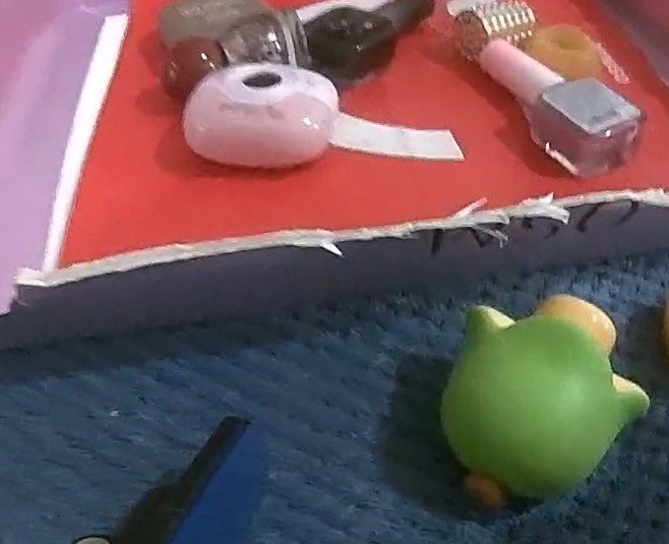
**Work out how far point (405, 396) is from the camera's viewpoint. [centimetres]**
14.9 cm

**Distance of point (448, 271) from the lens? [centimetres]**
15.7 cm

**Can you estimate how far point (108, 314) is from point (167, 384)? [centimetres]**
2.3 cm

**how far away is point (108, 314) from the camera in this shot
[centimetres]**
14.2 cm

**Tell me the distance from the viewpoint to point (16, 404). [centimetres]**
14.5 cm

